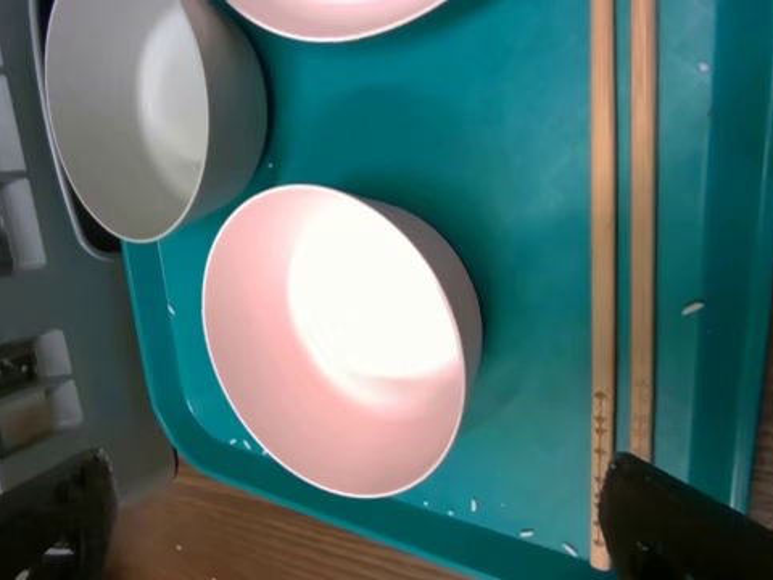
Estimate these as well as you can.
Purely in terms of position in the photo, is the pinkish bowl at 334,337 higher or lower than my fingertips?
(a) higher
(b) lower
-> a
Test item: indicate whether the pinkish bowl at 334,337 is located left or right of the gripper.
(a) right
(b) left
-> b
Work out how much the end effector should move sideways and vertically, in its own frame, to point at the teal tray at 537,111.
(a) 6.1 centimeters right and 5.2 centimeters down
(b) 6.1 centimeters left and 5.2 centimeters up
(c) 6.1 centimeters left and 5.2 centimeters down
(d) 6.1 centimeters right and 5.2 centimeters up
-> d
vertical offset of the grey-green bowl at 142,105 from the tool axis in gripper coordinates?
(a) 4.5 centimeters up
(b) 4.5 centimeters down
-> a
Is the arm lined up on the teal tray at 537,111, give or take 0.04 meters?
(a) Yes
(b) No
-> b
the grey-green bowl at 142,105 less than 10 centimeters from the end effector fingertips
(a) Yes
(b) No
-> b
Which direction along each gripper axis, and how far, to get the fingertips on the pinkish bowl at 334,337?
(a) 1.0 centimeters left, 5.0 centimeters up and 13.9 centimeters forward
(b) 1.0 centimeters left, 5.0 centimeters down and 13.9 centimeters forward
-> b
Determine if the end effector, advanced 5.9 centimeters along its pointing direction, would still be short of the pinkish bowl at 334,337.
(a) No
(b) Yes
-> b
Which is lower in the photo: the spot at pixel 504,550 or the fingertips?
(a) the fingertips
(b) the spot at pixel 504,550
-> b
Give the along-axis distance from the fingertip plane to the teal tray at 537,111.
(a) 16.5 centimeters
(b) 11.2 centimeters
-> b
